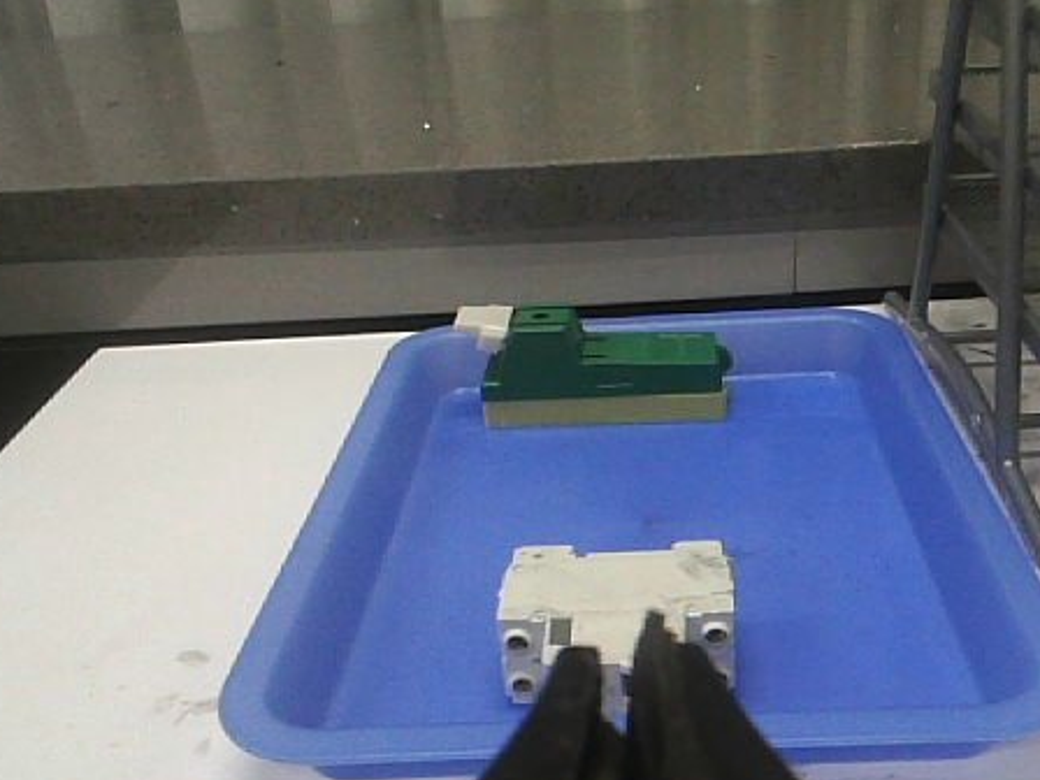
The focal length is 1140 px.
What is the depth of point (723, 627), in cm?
35.8
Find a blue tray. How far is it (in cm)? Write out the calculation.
Pixel: (356, 590)
Opposite edges: (290, 551), (1014, 529)
Apparent size = sqrt((1014 - 290)^2 + (551 - 529)^2) = 724 px
Real size: about 26.1 cm
Depth = focal length * real size / apparent size = 1140 * 26.1 / 724 = 41.1 cm
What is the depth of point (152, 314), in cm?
67.9
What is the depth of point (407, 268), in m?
0.668
